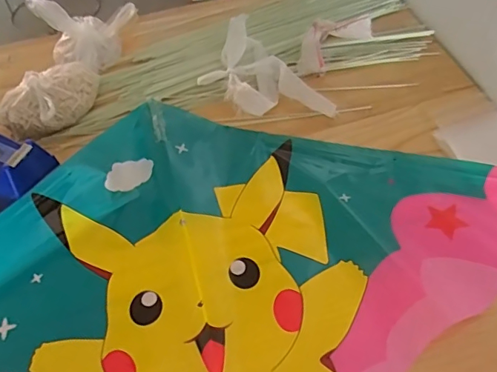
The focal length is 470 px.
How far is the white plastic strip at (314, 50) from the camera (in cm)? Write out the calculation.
Edge pixels: (303, 37), (372, 37)
Real size ≈ 10.0 cm
Size in pixels = 372 − 303 = 69 px
Depth = focal length × real size ÷ size in pixels = 470 × 10.0 ÷ 69 = 68.1 cm
